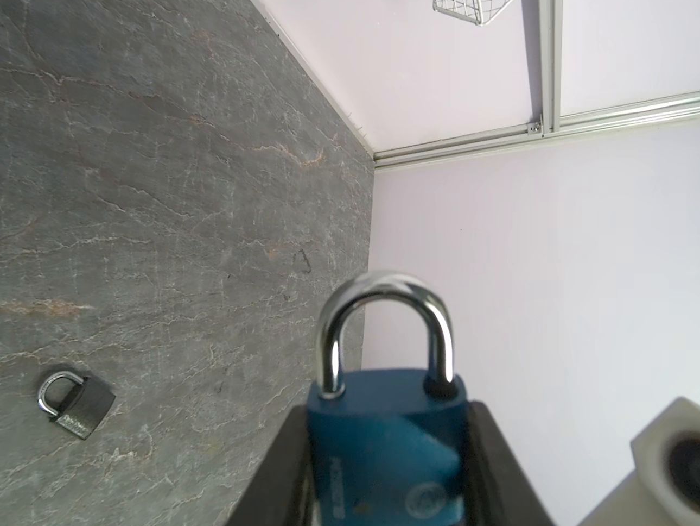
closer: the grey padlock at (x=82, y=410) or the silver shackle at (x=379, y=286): the silver shackle
